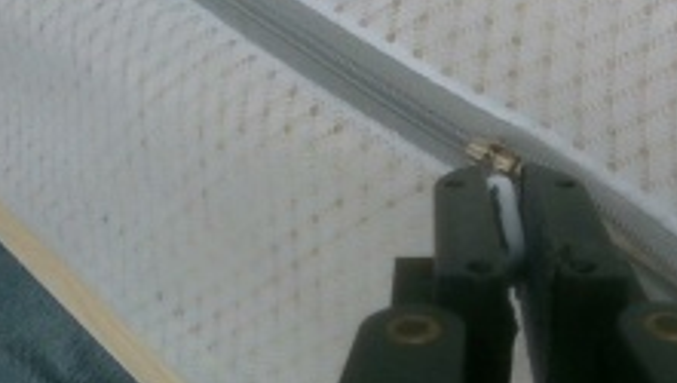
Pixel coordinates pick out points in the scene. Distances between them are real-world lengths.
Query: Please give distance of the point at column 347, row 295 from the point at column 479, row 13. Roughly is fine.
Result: 7 cm.
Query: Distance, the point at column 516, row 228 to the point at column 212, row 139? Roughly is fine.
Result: 10 cm.
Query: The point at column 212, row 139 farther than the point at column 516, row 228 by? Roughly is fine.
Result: 8 cm.
